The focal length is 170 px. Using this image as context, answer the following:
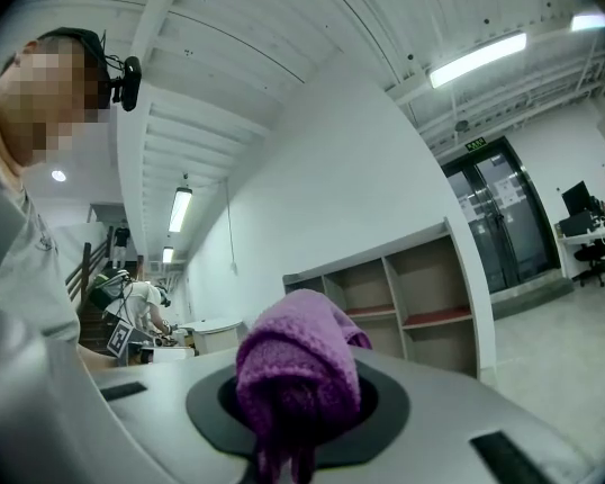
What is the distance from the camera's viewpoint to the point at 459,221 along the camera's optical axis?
504 mm

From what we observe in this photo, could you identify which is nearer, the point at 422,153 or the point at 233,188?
the point at 422,153

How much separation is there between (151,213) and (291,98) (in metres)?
2.67

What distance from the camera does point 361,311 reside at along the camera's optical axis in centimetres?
69.3

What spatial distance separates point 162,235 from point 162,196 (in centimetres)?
141.0

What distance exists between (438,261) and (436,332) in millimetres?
296

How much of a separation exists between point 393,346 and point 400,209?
2.032 ft

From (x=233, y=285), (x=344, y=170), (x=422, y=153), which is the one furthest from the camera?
(x=233, y=285)

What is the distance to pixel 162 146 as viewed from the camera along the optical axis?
132.6cm

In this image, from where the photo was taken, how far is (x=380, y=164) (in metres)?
0.74

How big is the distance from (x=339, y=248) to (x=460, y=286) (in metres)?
0.58

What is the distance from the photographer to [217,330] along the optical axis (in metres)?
1.19

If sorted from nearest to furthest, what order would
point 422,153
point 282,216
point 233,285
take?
point 422,153, point 282,216, point 233,285

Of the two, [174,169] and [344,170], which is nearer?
[344,170]

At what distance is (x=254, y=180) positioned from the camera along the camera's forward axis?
151.9 centimetres

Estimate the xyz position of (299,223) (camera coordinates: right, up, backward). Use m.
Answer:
(-0.018, 0.121, -1.092)

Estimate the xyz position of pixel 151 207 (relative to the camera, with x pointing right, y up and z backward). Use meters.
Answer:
(-2.331, 0.544, -2.092)

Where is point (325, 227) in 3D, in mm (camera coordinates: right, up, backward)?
(131, 80, -951)

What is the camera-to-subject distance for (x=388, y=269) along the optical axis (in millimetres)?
591

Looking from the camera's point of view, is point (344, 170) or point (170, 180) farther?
point (170, 180)

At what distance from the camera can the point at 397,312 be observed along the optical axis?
0.54 meters

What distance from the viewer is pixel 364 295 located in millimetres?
744

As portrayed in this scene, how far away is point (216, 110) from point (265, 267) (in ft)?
4.35
